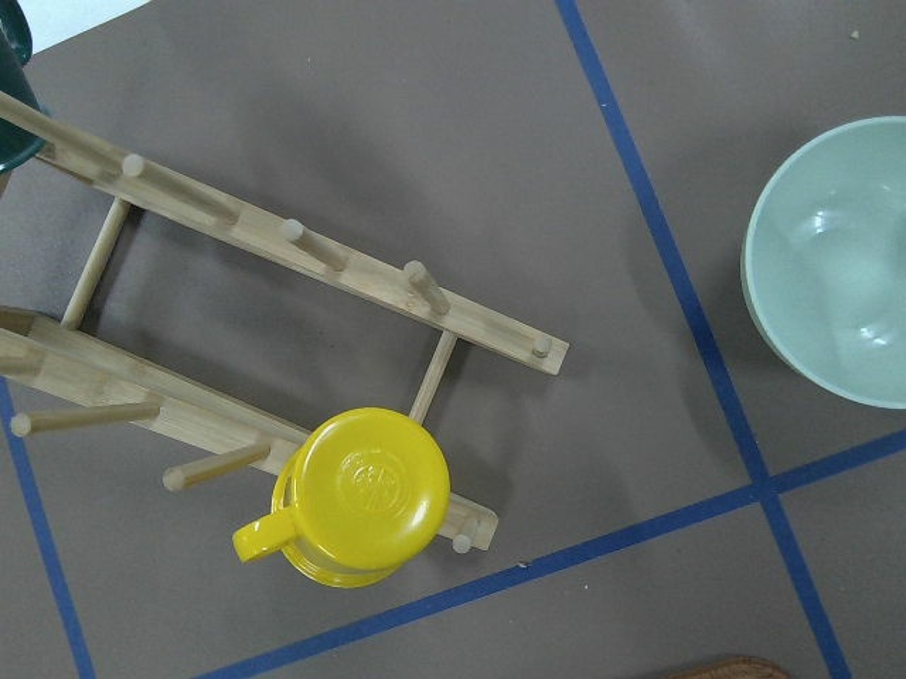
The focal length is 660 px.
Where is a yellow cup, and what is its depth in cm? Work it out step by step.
Pixel: (363, 495)
Endpoints: (289, 462), (415, 555)
Apparent size = sqrt((415 - 289)**2 + (555 - 462)**2) = 157 px
Real size ~ 6.4 cm
Distance = focal length * real size / apparent size = 660 * 6.4 / 157 = 26.9 cm
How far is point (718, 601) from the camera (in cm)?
35.2
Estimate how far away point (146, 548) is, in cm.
38.8
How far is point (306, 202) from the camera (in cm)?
38.9
